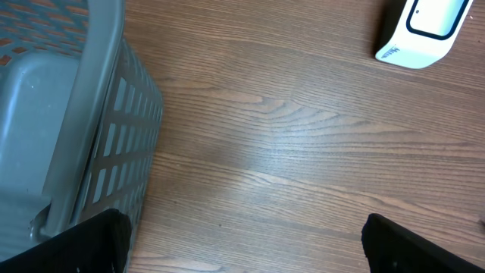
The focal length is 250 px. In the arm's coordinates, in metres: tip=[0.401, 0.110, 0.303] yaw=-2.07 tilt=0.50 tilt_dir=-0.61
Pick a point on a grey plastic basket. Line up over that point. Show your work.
Grey plastic basket: at (81, 97)
Where the gripper would land: (231, 166)
Offset right in the picture ≈ -0.076 m
Offset up in the picture ≈ 0.053 m
Picture right, in the arm's axes = (cos(yaw), sin(yaw)) = (cos(-2.07), sin(-2.07)) = (-0.479, -0.878)
Picture up, in the arm's axes = (-sin(yaw), cos(yaw)) = (0.878, -0.479)
Move = offset right × picture right + offset up × picture up = -0.076 × (-0.479, -0.878) + 0.053 × (0.878, -0.479) = (0.083, 0.041) m
Goal = tip + move = (0.401, 0.110) + (0.083, 0.041) = (0.484, 0.151) m
Length of the move = √(0.083² + 0.041²) = 0.093 m
Already lined up (within 0.02 m)? 0.093 ≥ 0.02, so no
